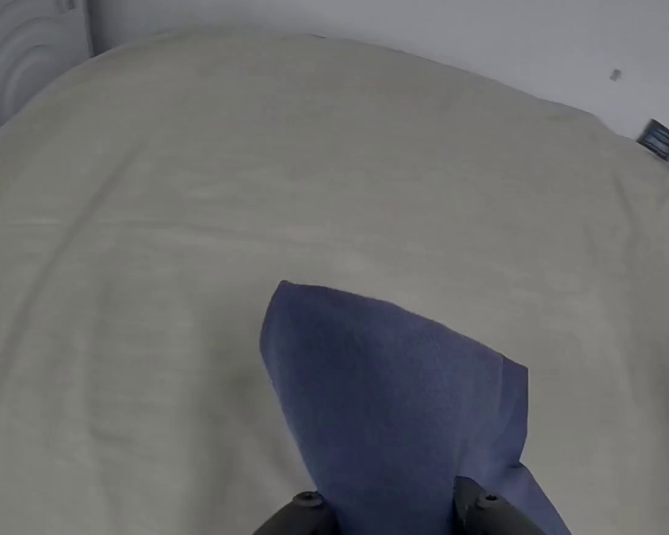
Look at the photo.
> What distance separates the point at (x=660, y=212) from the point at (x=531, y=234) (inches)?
Close to 18.7 in.
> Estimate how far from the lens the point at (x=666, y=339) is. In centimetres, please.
Close to 30.5 cm.
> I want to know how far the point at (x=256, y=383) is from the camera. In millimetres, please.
Somewhere near 240 mm.
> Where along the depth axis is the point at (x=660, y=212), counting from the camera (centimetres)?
It's 51.3 cm away.
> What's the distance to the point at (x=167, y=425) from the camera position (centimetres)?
21.5 cm or so.
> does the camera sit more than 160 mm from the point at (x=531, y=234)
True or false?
True
